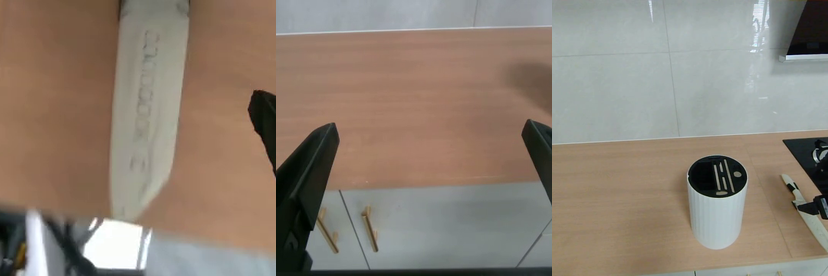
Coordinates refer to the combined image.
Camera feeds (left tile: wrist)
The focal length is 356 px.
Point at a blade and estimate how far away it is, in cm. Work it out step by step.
Position in the image: (148, 120)
Edges: (117, 62), (183, 69)
Apparent size = √((183 − 117)² + (69 − 62)²) = 66 px
Actual size ≈ 4.5 cm
Depth = focal length × actual size ÷ apparent size = 356 × 4.5 ÷ 66 = 24.3 cm
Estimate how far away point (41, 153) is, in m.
0.252
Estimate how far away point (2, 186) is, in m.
0.255
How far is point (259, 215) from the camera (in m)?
0.251
